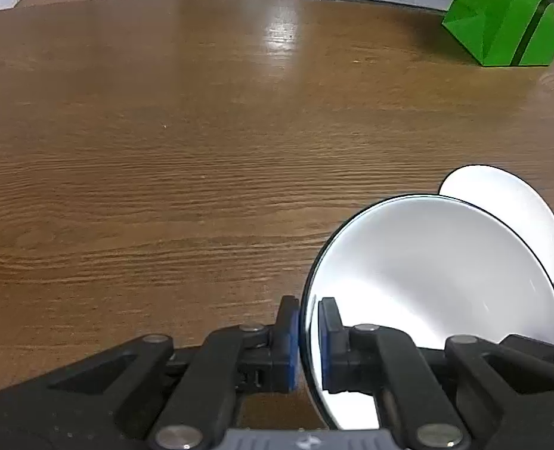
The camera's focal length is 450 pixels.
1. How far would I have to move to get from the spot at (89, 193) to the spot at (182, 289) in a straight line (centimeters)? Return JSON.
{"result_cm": 11.2}
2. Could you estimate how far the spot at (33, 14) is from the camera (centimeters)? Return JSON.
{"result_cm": 46.2}
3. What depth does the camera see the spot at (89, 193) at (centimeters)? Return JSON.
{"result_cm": 33.4}
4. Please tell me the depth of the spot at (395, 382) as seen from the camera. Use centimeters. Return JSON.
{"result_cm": 7.6}
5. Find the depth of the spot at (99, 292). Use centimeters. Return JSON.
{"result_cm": 29.3}
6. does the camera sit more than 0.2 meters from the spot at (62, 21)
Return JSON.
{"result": true}
